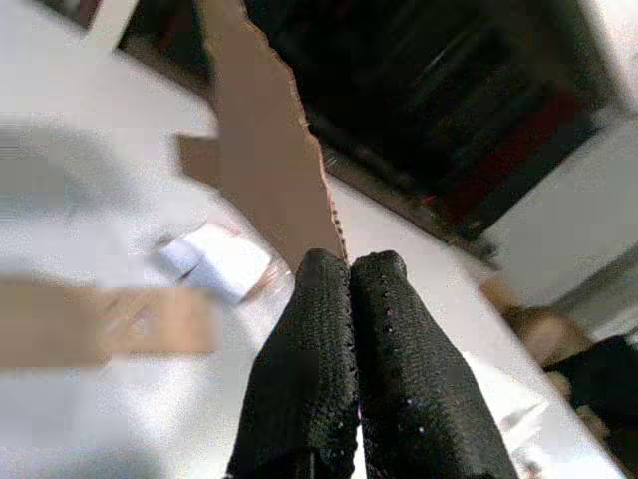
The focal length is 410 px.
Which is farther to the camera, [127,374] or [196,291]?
[196,291]

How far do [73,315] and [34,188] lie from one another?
0.381ft

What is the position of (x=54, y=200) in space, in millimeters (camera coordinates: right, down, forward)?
(-193, -27, 294)

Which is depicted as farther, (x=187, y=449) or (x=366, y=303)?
(x=187, y=449)

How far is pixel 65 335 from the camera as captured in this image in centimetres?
22.3

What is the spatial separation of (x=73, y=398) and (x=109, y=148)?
265 mm

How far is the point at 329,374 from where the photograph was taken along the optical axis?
0.059 metres

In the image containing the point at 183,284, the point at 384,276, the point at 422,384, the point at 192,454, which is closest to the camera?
the point at 422,384

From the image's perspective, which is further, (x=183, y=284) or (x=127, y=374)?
(x=183, y=284)

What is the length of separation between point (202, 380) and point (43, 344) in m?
0.093

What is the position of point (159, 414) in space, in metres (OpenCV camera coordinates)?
(-0.089, 0.100, 0.225)

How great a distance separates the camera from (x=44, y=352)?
20.9cm

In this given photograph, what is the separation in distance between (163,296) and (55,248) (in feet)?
0.247

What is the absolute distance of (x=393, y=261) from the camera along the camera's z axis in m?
0.088

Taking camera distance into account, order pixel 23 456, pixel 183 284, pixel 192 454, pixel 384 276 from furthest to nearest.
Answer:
pixel 183 284 > pixel 192 454 > pixel 23 456 > pixel 384 276

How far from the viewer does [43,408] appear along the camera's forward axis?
7.49 inches

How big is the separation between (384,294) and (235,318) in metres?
0.265

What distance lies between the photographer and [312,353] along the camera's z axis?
6.1cm

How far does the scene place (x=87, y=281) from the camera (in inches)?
10.20

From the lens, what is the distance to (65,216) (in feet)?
0.950

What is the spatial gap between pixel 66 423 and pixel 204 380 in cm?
8.4

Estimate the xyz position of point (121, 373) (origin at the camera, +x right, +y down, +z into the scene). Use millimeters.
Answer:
(-112, 78, 228)

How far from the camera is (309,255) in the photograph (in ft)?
0.295
